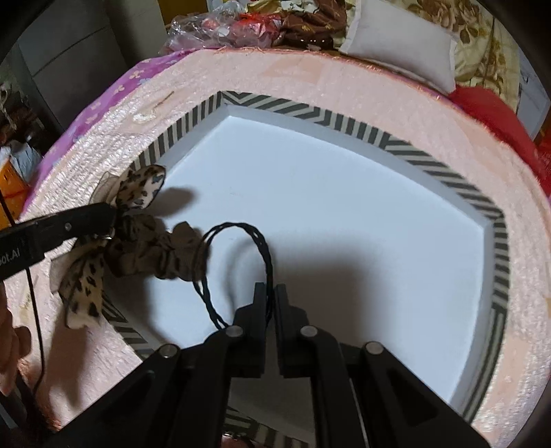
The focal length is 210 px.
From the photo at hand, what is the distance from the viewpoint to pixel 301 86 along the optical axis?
257mm

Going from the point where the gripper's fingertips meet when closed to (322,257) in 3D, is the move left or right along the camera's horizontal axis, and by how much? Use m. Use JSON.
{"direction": "right", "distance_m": 0.037}

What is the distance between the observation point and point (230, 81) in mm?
281

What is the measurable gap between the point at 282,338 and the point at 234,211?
0.106 meters

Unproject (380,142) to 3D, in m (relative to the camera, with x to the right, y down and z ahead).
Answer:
(0.100, -0.082, 0.152)

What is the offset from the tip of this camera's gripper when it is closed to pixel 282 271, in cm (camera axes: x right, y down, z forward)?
(1.0, -1.3, 0.7)

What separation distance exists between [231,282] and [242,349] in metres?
0.066

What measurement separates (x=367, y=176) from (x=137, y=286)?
21.0cm

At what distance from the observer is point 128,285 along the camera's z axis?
5.47 inches

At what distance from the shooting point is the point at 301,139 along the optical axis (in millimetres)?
188

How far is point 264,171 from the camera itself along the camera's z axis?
0.174 metres

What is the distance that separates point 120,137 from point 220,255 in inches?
10.89

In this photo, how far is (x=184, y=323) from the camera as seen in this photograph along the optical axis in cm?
12.5

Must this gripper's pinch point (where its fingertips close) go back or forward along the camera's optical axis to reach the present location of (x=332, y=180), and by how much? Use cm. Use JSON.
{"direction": "forward", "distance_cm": 3.5}

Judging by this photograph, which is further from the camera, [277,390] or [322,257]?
[322,257]

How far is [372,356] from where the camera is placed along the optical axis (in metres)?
0.060

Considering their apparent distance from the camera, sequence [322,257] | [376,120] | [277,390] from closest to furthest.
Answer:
[277,390] → [322,257] → [376,120]

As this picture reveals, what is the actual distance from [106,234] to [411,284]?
0.652 feet

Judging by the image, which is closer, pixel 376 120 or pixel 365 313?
pixel 365 313

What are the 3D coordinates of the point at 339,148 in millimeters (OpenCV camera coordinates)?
(70, -83, 180)

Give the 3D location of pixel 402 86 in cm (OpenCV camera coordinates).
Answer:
(26.2, -28.6, 26.3)

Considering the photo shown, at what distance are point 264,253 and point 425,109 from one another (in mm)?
361

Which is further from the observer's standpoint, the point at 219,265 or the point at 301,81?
the point at 301,81

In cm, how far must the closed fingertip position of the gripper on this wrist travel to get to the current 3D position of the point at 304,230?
5.1

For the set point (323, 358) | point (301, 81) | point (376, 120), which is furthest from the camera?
point (301, 81)

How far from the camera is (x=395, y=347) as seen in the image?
0.346 ft

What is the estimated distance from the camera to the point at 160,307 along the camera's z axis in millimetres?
130
